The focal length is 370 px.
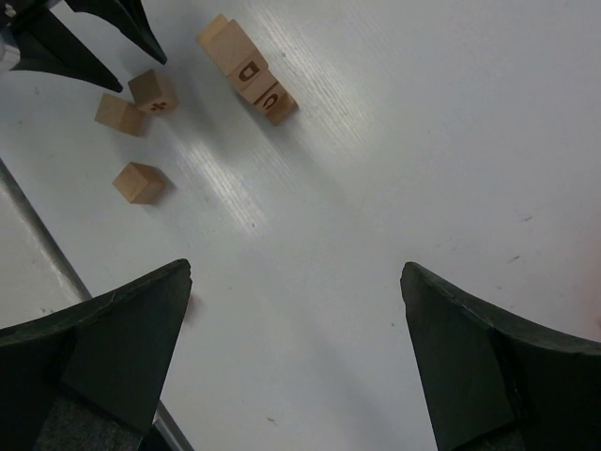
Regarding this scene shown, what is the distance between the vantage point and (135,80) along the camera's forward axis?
0.352 meters

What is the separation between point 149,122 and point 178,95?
42 mm

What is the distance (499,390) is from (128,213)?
1.291 ft

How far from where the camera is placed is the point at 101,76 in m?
0.331

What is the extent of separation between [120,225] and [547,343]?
1.331ft

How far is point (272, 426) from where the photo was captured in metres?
0.367

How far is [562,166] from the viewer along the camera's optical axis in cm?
31.7

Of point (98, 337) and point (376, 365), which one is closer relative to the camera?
point (98, 337)

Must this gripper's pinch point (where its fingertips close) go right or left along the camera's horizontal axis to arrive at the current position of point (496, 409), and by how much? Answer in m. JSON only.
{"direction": "right", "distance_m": 0.043}

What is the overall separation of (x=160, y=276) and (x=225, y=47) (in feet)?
0.646

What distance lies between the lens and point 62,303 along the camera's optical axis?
40.1 centimetres

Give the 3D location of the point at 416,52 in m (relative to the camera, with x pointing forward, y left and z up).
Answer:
(0.336, -0.099, 0.157)

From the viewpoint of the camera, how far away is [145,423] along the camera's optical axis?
110 millimetres

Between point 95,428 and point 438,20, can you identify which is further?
point 438,20

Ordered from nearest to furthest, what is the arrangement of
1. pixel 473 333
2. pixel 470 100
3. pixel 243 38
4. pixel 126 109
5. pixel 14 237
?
pixel 473 333 < pixel 243 38 < pixel 470 100 < pixel 126 109 < pixel 14 237

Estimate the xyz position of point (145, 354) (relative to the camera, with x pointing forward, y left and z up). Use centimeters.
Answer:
(10.9, 4.9, -3.9)

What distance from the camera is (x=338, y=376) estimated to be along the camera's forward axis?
0.354 meters

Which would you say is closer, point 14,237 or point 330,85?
point 330,85

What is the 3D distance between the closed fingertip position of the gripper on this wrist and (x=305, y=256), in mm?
209

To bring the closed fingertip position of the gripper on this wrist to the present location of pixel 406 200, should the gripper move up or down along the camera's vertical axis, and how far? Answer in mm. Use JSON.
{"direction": "up", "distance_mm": 40}

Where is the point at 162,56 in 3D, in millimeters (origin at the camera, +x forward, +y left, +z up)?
(334, 133, 152)

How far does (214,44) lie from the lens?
10.24 inches

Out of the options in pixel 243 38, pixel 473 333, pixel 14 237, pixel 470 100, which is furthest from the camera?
pixel 14 237

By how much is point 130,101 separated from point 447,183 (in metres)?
0.329

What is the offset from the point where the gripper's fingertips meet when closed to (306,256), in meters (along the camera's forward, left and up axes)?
(0.208, -0.004, -0.014)

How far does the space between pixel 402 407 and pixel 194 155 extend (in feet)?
1.042

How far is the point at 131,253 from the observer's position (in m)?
0.390
